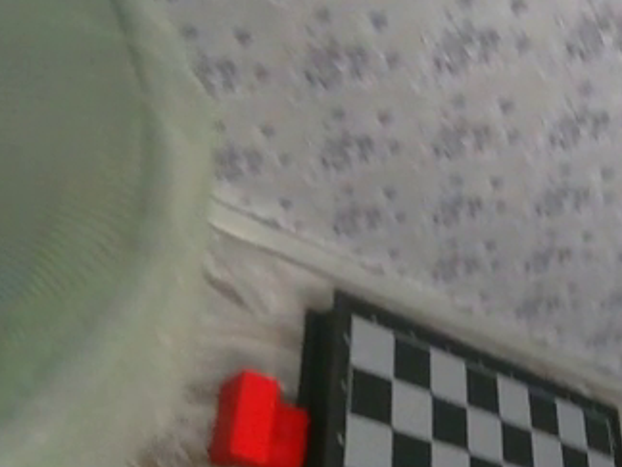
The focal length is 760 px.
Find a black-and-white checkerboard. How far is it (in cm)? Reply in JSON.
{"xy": [448, 456], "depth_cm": 58.9}
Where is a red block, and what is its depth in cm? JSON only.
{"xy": [260, 433], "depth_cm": 50.0}
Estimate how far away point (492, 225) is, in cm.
65.8
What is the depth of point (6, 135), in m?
0.273
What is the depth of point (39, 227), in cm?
26.8
